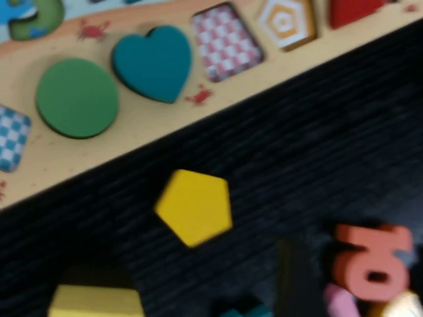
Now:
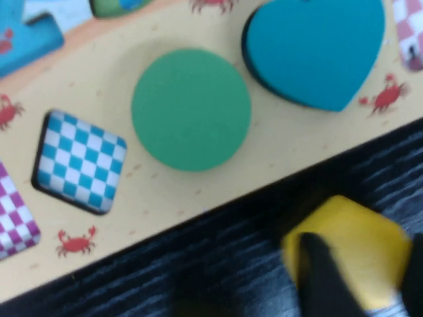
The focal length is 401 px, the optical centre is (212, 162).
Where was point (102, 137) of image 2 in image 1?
[12, 118]
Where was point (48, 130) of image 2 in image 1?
out of view
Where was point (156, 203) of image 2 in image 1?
[52, 163]
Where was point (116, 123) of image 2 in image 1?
[24, 107]
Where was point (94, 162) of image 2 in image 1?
[5, 136]
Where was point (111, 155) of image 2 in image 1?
[18, 131]
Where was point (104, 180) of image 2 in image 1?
[12, 149]
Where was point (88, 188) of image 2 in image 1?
[0, 155]
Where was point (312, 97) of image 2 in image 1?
[155, 91]
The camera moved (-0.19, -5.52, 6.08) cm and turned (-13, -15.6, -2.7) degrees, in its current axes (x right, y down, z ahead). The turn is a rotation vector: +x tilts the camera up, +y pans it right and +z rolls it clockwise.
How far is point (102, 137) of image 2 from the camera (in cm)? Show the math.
In image 1: (12, 118)
Lens distortion: small
With the camera's turn undone = (12, 118) rotated by (13, 15.6, 2.7) degrees = (133, 23)
Parallax in y = 23 − 137 = -114 px
Pixels from centre = 23 − 162 = -139 px
Depth = (focal length × move down − pixels from centre × move ahead) / parallax = (401 × (-5.52) − (-139) × 6.08) / (-114) = (-2213.52 − (-845.12)) / (-114) = -1368.4 / (-114) = 12.0 cm
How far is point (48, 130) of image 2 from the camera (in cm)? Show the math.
In image 1: out of view, so can't triangulate
Estimated depth ≈ 12.0 cm
